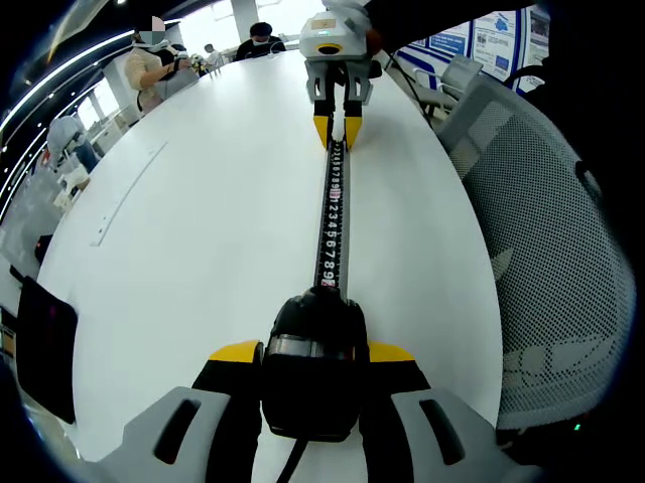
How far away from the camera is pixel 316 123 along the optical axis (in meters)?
0.26

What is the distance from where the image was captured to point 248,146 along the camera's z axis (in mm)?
312

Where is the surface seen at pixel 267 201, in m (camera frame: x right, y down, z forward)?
(-0.057, -0.049, 0.239)

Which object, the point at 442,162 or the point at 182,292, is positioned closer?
the point at 182,292

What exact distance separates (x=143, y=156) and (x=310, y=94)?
0.46 metres

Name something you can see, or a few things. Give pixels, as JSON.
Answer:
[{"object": "tape measure case", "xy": [315, 362]}]

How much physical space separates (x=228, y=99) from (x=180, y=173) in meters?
0.37

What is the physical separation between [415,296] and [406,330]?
1.32 inches

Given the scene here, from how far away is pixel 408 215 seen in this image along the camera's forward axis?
0.22 m

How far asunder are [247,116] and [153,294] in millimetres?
394

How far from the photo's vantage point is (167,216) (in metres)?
0.24

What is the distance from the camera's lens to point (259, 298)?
0.593ft

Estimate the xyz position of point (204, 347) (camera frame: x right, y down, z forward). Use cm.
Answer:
(-10.0, 9.2, 15.3)

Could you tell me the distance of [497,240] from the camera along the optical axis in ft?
0.69

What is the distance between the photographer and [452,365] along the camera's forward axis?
0.461 ft

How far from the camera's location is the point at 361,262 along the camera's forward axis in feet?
0.65

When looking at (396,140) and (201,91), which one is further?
(201,91)

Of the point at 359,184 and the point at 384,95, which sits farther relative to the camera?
the point at 384,95
